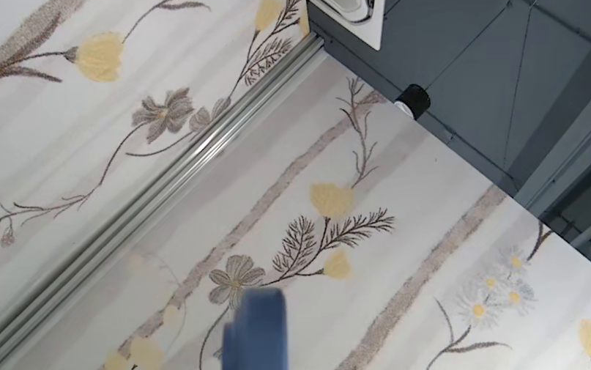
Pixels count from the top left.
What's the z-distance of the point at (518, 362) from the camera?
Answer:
756 millimeters
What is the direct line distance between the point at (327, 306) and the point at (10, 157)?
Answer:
518 millimeters
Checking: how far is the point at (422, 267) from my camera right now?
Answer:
827 millimeters
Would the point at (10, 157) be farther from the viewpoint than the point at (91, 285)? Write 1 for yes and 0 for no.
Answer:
0
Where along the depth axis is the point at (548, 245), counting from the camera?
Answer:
829 millimeters
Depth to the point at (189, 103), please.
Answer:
863 millimeters
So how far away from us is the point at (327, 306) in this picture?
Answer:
811 millimeters
